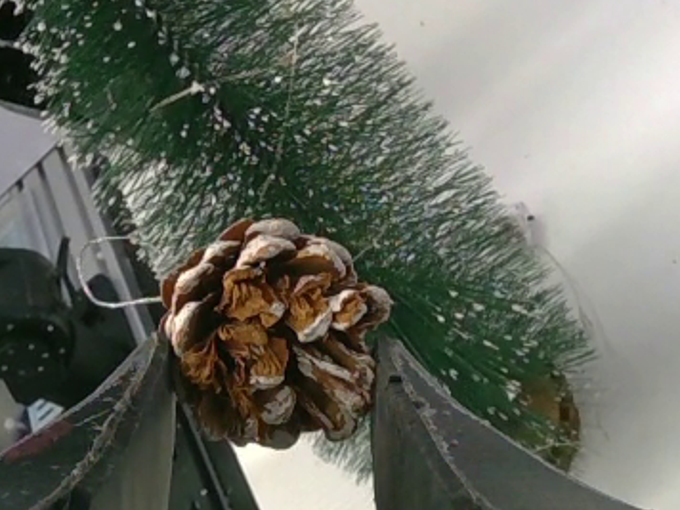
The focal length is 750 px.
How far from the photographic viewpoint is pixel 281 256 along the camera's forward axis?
5.14 inches

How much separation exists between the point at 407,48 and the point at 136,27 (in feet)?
1.423

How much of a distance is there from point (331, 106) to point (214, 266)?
0.086 meters

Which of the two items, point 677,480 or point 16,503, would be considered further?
point 677,480

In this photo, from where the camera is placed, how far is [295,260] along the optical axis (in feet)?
0.430

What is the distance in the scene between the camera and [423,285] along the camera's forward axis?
0.228m

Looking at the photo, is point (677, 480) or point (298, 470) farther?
point (298, 470)

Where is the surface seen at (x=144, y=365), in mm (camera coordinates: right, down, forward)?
(-32, 18, 122)

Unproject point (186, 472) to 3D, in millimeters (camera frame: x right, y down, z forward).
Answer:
(-17, 24, 83)

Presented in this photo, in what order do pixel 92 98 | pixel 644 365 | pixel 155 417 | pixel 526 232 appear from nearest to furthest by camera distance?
pixel 155 417
pixel 92 98
pixel 644 365
pixel 526 232

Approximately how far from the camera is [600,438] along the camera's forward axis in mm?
394

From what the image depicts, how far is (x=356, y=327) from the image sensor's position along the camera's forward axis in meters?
0.131

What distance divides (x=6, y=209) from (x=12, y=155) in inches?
2.25

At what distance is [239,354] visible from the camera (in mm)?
126

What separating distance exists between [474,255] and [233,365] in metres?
0.132

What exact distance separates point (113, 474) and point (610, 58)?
481mm

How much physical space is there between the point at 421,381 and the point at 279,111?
0.323ft

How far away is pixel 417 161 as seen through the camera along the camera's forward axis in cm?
22.3

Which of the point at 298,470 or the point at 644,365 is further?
the point at 298,470

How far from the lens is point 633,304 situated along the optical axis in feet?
1.365

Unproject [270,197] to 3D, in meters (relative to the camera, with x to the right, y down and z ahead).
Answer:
(-0.019, -0.015, 0.198)

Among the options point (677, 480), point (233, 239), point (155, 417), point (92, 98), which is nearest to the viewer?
point (155, 417)

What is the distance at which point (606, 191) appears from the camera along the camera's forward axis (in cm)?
45.3
